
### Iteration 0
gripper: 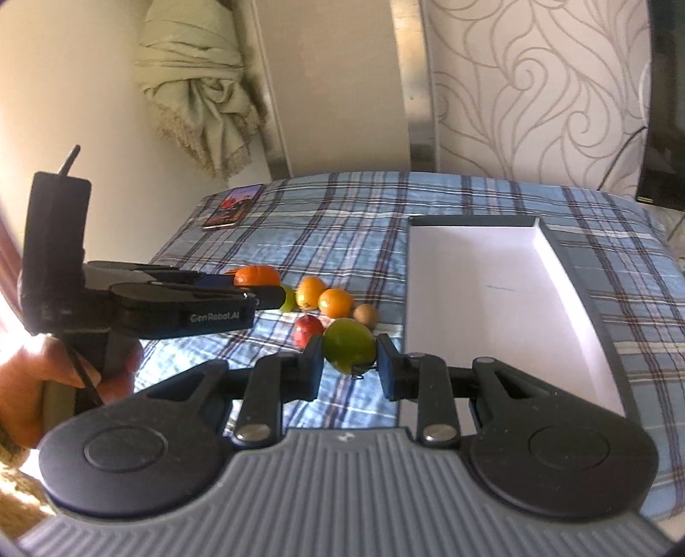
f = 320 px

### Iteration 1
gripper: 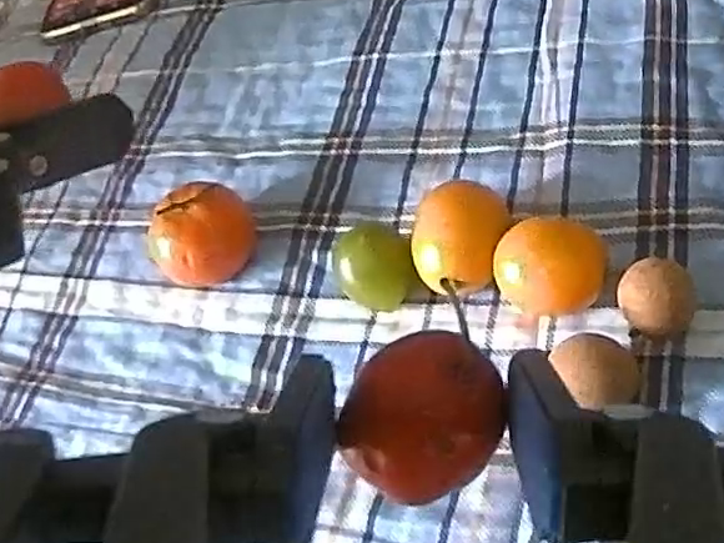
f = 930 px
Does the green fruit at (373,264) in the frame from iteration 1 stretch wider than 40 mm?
no

